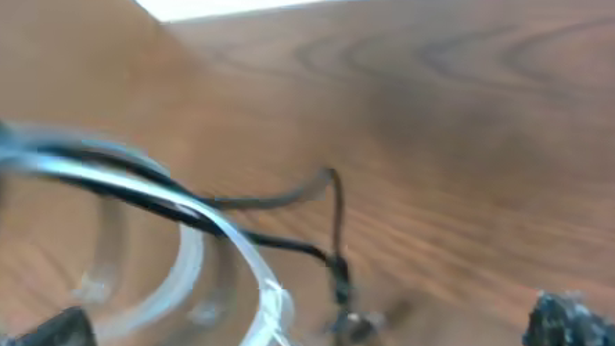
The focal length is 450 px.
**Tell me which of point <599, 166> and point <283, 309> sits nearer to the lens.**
point <599, 166>

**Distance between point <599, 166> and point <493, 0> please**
9.0 inches

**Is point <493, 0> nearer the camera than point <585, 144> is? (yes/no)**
no

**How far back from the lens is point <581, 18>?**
16.6 inches

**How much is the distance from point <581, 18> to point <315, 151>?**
11.7 inches

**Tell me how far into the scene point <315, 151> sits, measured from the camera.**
21.2 inches

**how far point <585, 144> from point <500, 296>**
5.6 inches

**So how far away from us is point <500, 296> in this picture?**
13.8 inches

